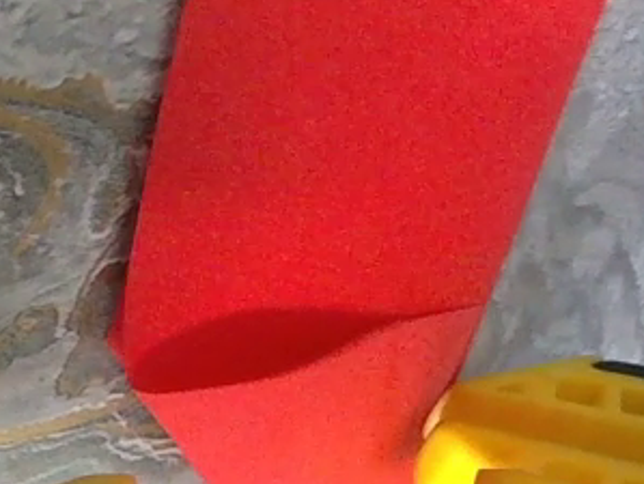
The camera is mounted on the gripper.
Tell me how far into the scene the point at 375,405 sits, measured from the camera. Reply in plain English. The z-distance from the camera to the point at 375,405 is 15.6 cm.
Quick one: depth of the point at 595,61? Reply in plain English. Seen from the camera, the point at 595,61 lies at a depth of 17.9 cm.
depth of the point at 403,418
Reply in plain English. From the lens, the point at 403,418 is about 16.5 cm away.
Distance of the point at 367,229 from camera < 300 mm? Yes.
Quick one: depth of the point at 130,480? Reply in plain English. The estimated depth of the point at 130,480 from the camera is 8.9 cm.
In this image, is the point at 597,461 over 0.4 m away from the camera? No.
